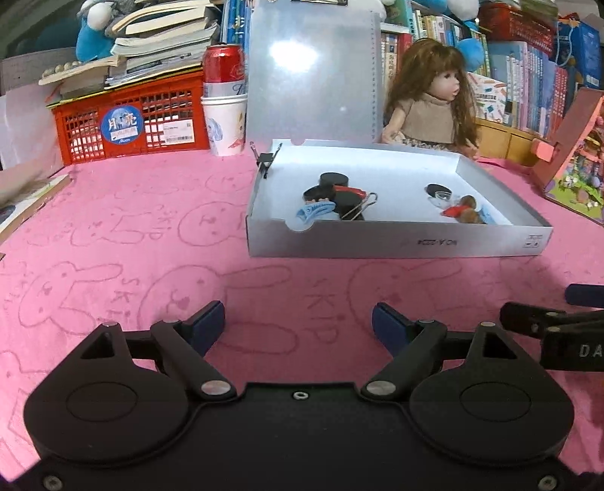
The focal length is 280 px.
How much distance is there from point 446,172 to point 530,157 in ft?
1.116

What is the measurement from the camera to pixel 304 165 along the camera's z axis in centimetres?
37.2

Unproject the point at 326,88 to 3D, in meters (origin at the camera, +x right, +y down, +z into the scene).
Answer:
(0.043, -0.242, 0.411)

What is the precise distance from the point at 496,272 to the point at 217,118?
1.356 feet

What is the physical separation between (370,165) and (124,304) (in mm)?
347

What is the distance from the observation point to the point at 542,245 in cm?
21.1

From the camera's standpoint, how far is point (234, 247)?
0.732 feet

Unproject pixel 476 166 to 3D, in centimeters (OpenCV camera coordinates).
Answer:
(25.9, -10.4, 34.5)

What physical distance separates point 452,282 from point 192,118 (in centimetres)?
46.6

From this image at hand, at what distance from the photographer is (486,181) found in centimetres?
32.4

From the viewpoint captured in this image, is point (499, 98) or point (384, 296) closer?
point (384, 296)

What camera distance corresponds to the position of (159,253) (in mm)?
212

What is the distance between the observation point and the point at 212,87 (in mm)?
363

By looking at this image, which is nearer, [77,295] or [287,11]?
[77,295]

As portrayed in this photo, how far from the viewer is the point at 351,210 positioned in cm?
26.0

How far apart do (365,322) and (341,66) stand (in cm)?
41.1

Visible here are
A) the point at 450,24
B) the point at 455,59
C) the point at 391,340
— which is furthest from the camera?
the point at 450,24

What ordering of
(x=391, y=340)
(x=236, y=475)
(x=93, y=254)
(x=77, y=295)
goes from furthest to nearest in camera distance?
(x=93, y=254), (x=77, y=295), (x=391, y=340), (x=236, y=475)

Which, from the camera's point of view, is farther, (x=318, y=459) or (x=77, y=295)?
(x=77, y=295)

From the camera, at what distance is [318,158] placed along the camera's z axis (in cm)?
38.7

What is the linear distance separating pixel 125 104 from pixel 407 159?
510 millimetres

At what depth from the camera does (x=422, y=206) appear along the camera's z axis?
11.40 inches

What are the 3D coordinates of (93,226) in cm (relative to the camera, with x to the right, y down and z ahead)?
(-22.3, -1.2, 24.4)
